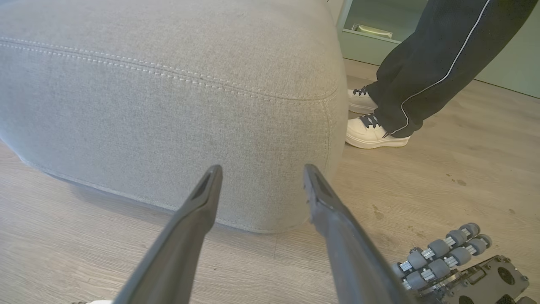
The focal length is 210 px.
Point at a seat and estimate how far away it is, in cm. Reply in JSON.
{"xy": [169, 84], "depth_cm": 20.5}
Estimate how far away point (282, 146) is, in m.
0.218
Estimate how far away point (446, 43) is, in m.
0.491
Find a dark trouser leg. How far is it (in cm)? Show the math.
Location: (430, 63)
Endpoints: (421, 25), (474, 77)
Span in pixels = √((474 − 421)² + (77 − 25)²) = 74 px
Real span ≈ 19.7 cm
Distance from the camera = focal length × real span / span in pixels = 210 × 19.7 / 74 = 55.9 cm
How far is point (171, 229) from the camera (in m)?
0.068
